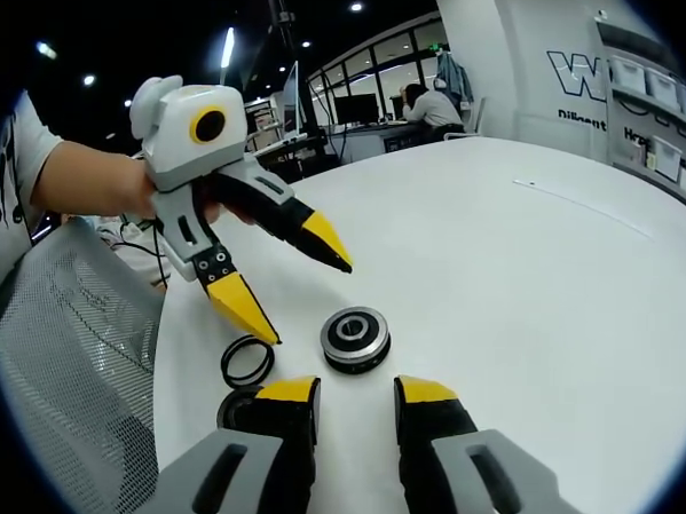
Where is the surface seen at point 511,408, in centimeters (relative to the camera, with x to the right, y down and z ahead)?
(8.7, 7.8, 8.5)

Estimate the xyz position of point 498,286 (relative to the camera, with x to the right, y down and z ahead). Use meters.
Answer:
(0.121, 0.022, 0.160)

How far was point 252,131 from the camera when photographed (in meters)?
2.931

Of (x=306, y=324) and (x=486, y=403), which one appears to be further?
(x=306, y=324)

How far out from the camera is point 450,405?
0.214 feet

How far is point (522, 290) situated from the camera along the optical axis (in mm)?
149

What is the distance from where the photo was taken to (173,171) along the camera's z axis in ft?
0.406

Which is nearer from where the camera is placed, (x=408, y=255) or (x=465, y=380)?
(x=465, y=380)

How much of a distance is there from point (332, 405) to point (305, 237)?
4.47 inches

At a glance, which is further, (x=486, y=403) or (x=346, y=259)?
(x=346, y=259)

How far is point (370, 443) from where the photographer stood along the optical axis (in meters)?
0.093

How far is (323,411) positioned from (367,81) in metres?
4.620

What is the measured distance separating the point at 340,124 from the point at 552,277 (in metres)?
2.558

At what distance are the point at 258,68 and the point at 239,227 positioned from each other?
60.8 centimetres

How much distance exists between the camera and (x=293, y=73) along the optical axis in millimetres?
587

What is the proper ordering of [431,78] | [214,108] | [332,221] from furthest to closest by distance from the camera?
[431,78] → [332,221] → [214,108]

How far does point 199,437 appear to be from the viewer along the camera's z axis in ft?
0.336

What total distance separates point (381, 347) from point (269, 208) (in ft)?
0.403

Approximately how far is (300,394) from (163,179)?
153 millimetres

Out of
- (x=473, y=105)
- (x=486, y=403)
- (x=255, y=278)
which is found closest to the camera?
(x=486, y=403)

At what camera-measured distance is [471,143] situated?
2.298ft

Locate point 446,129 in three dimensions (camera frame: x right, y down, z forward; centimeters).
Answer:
(83.7, -105.4, 167.6)

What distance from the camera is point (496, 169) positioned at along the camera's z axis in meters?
0.410
